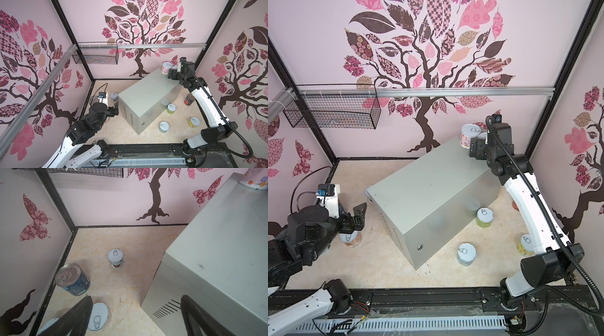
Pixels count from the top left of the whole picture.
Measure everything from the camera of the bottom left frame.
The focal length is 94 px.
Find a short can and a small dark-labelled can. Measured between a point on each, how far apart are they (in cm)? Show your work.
Short can: pixel (99, 316), depth ≈ 31.0 cm
Small dark-labelled can: pixel (75, 281), depth ≈ 32.8 cm
Gap in the image plane ≈ 13.8 cm
Depth gap = 32.8 − 31.0 = 1.8 cm
Total distance = √(gap in the image plane² + depth gap²) = √(13.8² + 1.8²) = 13.9 cm
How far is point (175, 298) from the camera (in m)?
0.16
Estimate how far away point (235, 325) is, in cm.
10.1
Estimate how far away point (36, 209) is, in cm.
42.1
